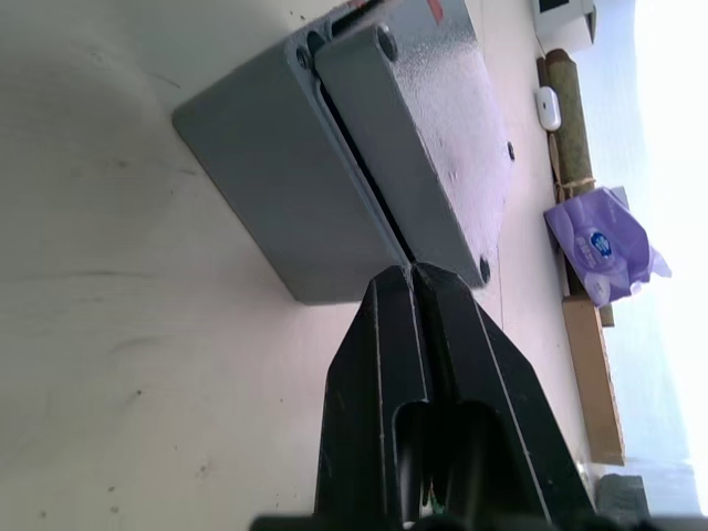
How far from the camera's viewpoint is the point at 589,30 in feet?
1.985

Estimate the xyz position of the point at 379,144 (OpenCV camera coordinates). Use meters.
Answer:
(0.006, -0.027, 0.098)

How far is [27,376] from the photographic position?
0.251ft

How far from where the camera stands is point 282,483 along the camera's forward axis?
0.120 meters

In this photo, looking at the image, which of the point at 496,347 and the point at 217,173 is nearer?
the point at 496,347

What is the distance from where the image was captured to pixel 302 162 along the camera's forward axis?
10.2 cm

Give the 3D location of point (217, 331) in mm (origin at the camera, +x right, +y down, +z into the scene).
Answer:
(-35, 18, 110)

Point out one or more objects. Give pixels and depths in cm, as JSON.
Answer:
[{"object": "small flat square grey lid", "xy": [427, 134], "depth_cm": 9.9}]

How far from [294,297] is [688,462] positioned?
722 mm

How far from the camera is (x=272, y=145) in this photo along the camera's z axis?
101mm

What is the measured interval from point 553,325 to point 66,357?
453 mm

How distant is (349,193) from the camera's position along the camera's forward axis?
0.103m

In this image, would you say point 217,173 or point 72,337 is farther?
point 217,173

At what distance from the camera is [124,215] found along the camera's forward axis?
3.69 inches

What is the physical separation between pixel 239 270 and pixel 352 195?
39 mm

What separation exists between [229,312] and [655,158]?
2.705 feet

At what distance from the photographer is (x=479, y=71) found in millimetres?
155

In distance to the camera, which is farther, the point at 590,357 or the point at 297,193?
the point at 590,357
